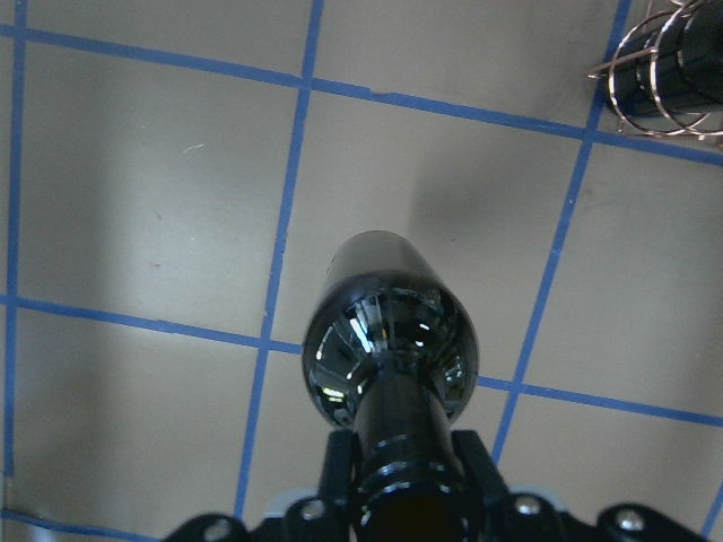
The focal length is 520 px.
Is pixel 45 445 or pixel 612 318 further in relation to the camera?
pixel 45 445

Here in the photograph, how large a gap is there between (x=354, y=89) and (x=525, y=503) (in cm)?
38.6

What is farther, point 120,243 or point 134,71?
point 120,243

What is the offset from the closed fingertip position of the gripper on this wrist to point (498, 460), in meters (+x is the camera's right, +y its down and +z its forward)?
(0.120, 0.134, 0.364)

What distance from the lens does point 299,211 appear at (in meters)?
0.464

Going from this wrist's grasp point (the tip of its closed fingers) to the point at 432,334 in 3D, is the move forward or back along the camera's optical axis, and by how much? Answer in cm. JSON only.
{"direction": "forward", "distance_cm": 3.3}

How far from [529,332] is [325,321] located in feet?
1.102

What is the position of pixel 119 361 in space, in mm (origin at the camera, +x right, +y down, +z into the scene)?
(-240, 91, 502)

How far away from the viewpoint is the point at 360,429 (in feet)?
0.492

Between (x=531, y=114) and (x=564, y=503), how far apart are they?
0.387 meters

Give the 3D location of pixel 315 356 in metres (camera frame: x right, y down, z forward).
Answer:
(-0.020, 0.034, 0.199)

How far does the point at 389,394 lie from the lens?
0.519 feet

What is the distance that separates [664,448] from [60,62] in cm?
66.2

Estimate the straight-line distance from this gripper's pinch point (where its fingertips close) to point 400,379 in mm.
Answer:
25

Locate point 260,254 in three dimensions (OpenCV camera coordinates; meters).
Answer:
(-0.098, -0.012, 0.474)

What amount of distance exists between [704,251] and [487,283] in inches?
7.72

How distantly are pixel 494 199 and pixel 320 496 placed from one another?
379 mm

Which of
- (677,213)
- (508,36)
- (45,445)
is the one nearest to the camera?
(508,36)

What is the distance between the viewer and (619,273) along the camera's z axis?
0.475m

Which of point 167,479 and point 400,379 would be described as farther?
point 167,479

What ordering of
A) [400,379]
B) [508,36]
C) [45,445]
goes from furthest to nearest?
[45,445]
[508,36]
[400,379]

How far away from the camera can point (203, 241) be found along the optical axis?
47.2cm

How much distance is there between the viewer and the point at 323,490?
0.397 ft

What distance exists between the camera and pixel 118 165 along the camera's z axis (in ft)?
1.496

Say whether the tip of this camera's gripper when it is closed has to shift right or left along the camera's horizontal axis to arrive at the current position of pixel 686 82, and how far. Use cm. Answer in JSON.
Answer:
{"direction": "right", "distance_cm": 18.0}

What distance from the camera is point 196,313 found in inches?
19.25

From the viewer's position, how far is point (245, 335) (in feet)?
1.620
